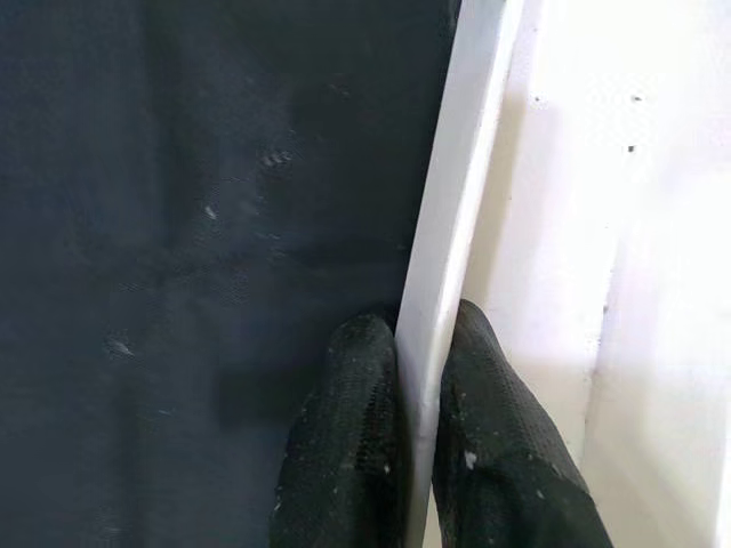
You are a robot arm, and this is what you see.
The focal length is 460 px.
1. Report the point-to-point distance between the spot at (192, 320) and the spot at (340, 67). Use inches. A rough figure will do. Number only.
3
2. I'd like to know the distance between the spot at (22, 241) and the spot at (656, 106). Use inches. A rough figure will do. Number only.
7
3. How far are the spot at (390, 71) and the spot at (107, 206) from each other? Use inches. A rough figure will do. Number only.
3
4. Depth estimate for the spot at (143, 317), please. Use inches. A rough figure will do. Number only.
5
